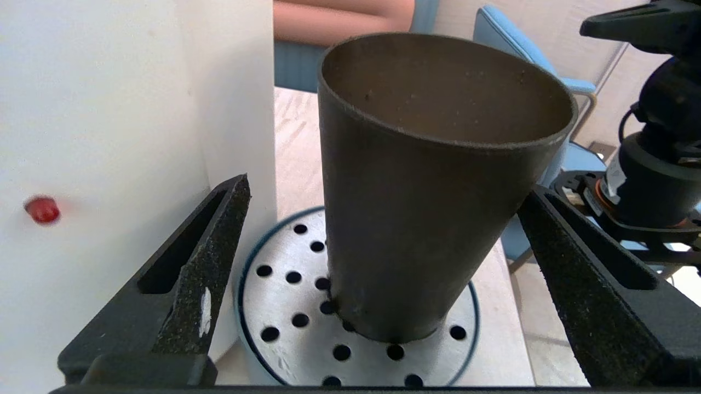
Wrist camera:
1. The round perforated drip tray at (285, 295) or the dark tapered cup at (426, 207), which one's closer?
dark tapered cup
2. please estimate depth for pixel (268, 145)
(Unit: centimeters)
18.5
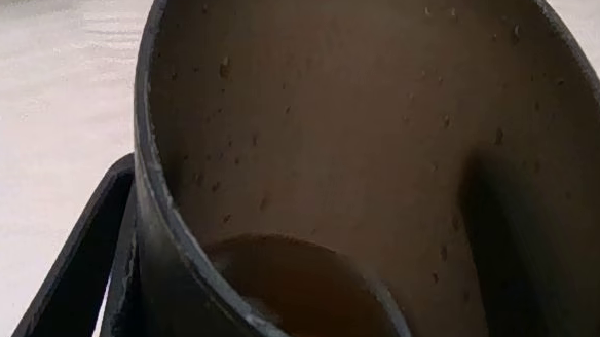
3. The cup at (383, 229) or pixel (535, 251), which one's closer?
pixel (535, 251)
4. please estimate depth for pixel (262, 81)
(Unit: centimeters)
13.5
